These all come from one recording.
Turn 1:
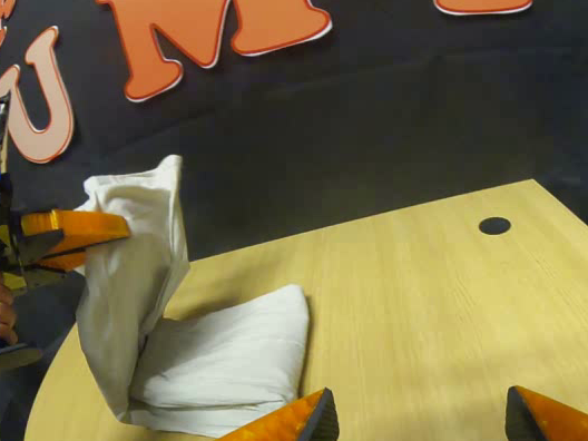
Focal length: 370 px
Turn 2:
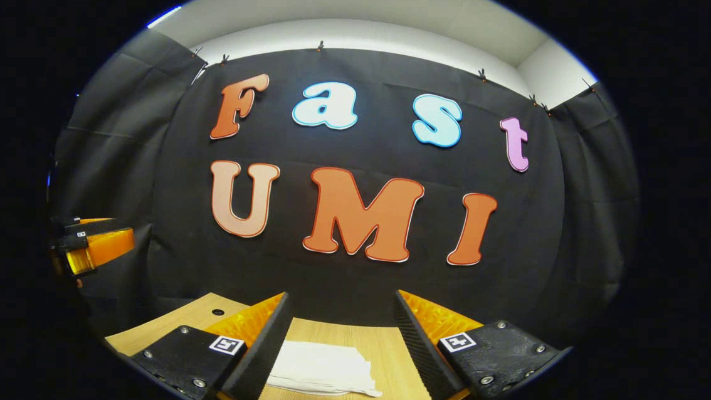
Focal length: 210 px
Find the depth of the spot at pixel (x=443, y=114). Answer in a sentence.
From where the picture was taken, the spot at pixel (x=443, y=114) is about 62.9 cm away.

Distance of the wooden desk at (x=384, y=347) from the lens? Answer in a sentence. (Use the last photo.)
The wooden desk at (x=384, y=347) has a depth from the camera of 53.3 cm.

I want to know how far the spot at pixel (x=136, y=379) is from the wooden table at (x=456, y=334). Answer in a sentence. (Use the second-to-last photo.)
The distance from the spot at pixel (x=136, y=379) to the wooden table at (x=456, y=334) is 42.2 cm.

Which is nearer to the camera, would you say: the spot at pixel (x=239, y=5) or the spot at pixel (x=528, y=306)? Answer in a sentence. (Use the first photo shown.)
Comparing the spot at pixel (x=239, y=5) with the spot at pixel (x=528, y=306), the nearer to the camera is the spot at pixel (x=528, y=306).

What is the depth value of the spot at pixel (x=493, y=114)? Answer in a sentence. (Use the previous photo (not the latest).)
The z-distance from the camera to the spot at pixel (x=493, y=114) is 51.3 cm.

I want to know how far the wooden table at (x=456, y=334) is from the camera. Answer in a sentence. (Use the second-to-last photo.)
The depth of the wooden table at (x=456, y=334) is 35.4 cm.

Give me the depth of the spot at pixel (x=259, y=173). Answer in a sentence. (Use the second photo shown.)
Along the camera's viewing axis, the spot at pixel (x=259, y=173) is 62.5 cm out.

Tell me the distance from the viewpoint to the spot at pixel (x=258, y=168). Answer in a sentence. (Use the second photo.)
Measured from the camera, the spot at pixel (x=258, y=168) is 62.5 cm away.

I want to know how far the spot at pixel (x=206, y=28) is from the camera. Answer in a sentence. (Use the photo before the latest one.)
The depth of the spot at pixel (x=206, y=28) is 48.0 cm.

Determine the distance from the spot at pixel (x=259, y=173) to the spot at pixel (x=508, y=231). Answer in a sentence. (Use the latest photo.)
The estimated distance from the spot at pixel (x=508, y=231) to the spot at pixel (x=259, y=173) is 99.3 cm.

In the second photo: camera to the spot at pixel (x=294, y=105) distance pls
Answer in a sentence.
The distance from the camera to the spot at pixel (x=294, y=105) is 63.7 cm.

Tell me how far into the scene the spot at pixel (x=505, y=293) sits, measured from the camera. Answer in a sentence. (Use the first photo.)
From the lens, the spot at pixel (x=505, y=293) is about 37.3 cm away.

